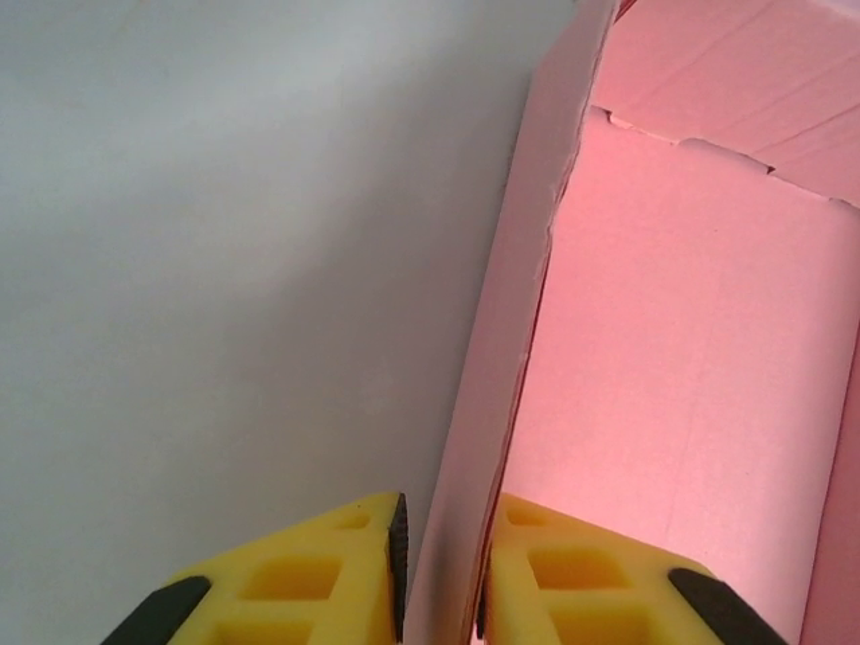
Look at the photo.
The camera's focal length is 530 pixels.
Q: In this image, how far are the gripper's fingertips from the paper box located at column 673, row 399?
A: 2.5 in
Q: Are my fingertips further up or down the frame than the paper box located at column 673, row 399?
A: down
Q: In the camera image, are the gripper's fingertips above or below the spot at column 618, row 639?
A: above
